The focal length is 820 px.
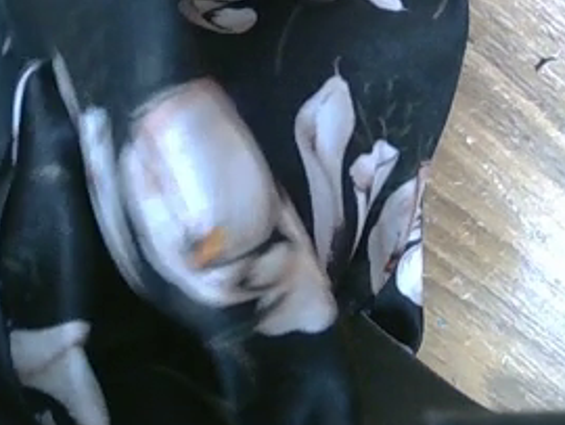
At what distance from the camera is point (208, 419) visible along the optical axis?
0.07m

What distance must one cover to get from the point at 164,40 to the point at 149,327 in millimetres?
25

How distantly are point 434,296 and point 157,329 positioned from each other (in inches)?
3.56

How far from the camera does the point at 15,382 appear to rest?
7.2 centimetres

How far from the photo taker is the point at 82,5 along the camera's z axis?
0.212 ft

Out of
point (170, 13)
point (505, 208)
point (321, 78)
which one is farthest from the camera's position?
point (505, 208)

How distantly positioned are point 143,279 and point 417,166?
0.05m

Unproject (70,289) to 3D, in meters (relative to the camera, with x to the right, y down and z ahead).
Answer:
(-0.018, 0.006, 0.069)

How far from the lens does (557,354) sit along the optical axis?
154 millimetres

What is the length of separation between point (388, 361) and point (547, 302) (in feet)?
0.21

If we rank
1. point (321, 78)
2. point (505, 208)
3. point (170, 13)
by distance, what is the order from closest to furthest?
point (170, 13), point (321, 78), point (505, 208)

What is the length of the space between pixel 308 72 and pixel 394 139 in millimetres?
13

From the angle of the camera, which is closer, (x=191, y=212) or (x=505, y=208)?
(x=191, y=212)

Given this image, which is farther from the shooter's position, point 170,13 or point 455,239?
point 455,239

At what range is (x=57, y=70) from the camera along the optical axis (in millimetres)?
67

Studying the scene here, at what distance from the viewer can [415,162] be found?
10.1cm

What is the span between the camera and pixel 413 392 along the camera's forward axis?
86 millimetres

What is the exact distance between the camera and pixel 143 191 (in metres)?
0.06

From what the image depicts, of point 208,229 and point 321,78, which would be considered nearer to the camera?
point 208,229

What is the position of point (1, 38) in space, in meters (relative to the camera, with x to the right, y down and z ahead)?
(-0.025, -0.016, 0.072)

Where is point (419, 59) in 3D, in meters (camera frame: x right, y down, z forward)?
(0.016, -0.018, 0.097)

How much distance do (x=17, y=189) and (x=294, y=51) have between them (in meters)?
0.04

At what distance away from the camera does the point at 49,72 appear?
2.70 inches
